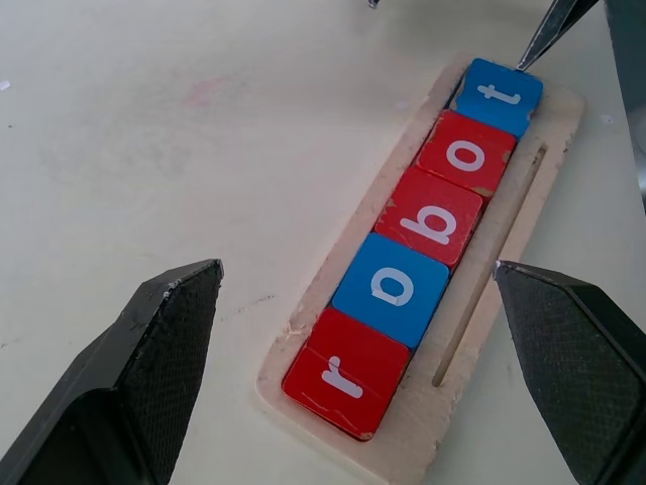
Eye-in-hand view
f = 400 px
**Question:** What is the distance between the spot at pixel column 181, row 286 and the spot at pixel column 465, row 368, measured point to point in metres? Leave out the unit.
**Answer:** 0.097

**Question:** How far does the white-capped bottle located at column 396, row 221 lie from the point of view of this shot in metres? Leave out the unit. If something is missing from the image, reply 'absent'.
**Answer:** absent

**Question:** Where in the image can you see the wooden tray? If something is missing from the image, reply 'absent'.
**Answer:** column 549, row 140

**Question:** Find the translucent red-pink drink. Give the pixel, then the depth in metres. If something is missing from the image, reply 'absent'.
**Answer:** absent

